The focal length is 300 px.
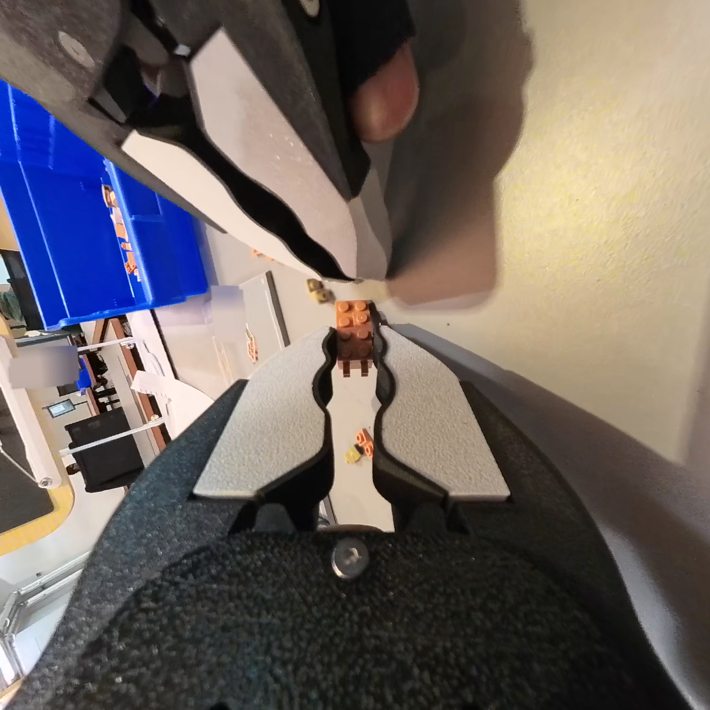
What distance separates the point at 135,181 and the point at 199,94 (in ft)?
0.668

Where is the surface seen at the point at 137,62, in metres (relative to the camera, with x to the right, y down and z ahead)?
(-0.058, -0.077, 0.079)

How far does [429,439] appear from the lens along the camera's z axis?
0.075 meters

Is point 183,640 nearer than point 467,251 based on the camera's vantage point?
Yes

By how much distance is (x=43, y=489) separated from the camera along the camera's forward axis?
40.7 cm

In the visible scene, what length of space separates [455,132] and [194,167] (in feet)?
0.284

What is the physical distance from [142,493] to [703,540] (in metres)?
0.149

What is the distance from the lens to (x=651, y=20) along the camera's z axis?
6.9cm

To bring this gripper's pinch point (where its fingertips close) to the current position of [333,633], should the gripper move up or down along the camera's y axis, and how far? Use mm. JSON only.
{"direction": "down", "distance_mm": 49}

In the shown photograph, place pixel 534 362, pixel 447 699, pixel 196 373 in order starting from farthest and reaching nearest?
pixel 196 373 → pixel 534 362 → pixel 447 699

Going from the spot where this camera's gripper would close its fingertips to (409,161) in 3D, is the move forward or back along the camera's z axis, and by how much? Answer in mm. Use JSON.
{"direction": "back", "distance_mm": 27}

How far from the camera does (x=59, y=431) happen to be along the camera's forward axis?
4947 mm

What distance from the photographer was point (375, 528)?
0.187m

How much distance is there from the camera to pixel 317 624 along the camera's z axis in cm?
4.2

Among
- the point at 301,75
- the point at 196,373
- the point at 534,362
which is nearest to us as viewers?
the point at 301,75

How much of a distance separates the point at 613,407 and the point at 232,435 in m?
0.112

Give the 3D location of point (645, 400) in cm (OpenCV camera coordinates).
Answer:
(8.5, 1.3, 8.7)

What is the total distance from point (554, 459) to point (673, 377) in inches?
1.72

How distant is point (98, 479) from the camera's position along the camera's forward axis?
86.28 inches

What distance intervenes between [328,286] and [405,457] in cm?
11.7

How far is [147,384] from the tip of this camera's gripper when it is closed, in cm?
36.4

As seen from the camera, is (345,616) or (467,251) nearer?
(345,616)

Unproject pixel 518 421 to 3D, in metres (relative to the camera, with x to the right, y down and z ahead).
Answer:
(0.062, 0.025, 0.113)

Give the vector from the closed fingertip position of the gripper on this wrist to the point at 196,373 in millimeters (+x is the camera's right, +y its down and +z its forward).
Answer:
(-190, 33, 215)

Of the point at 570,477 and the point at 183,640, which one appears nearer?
the point at 183,640

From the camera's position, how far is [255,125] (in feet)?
0.230

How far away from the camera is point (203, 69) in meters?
0.061
